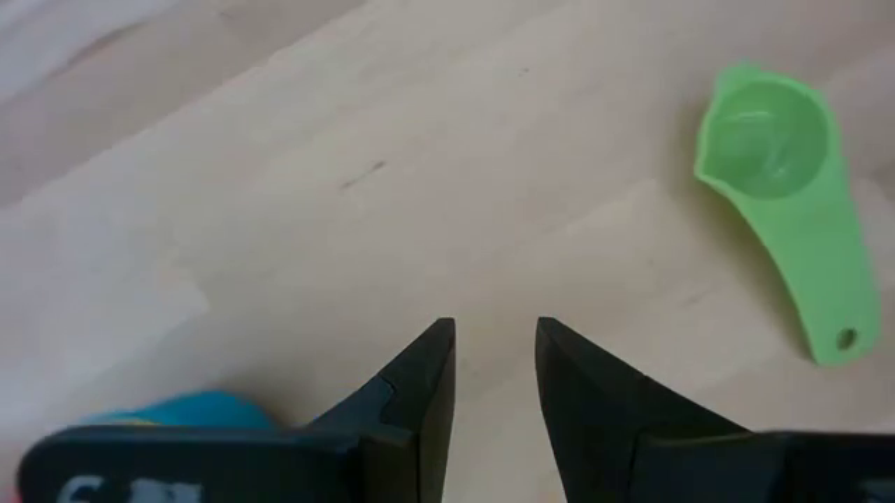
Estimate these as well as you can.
Q1. Shift needed to aim at the green measuring cup, excluding any forward motion in inches? Roughly is fine.
A1. Go 5in right and 1in up.

Q2. After a 8.9in push forward along its pointing axis, is the end effector still shy of the green measuring cup?
A2. no

